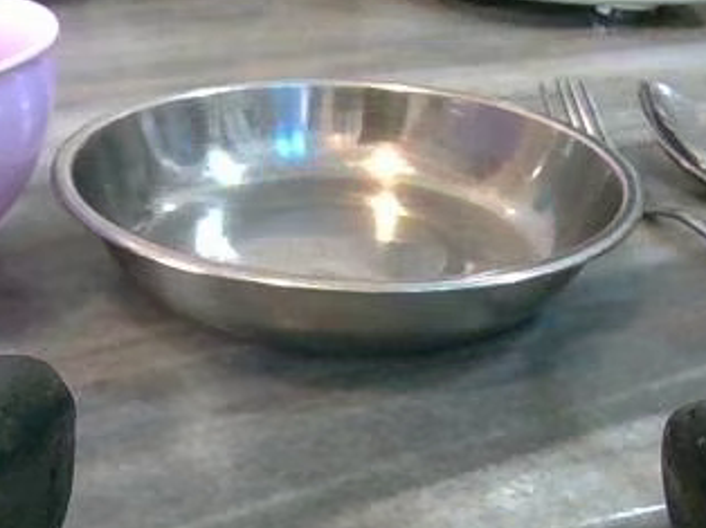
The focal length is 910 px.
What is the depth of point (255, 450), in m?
0.191
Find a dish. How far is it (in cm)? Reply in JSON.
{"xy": [345, 207], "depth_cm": 28.5}
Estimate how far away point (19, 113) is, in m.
0.211
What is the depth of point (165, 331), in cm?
22.9
